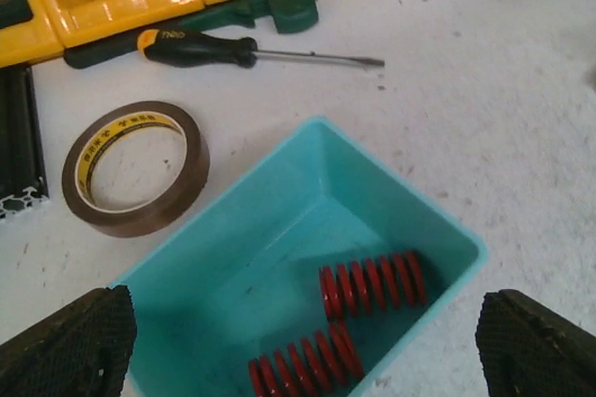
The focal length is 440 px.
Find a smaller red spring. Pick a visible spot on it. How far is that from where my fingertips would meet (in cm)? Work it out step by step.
Where the fingertips would meet: at (310, 314), depth: about 9.5 cm
Smaller red spring: at (306, 380), depth: about 20.1 cm
Ahead = object depth - fingertip depth = 20.1 - 9.5 = 10.6 cm
Right of the fingertips: about -0.1 cm
Down from the fingertips: about 6.8 cm
Distance = sqrt(ahead^2 + right^2 + down^2) = sqrt(10.6^2 + (-0.1)^2 + 6.8^2) = 12.6 cm
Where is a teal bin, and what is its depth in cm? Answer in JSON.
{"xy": [228, 292], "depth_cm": 25.5}
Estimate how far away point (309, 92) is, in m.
0.327
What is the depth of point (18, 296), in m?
0.275
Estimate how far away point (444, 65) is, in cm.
32.3
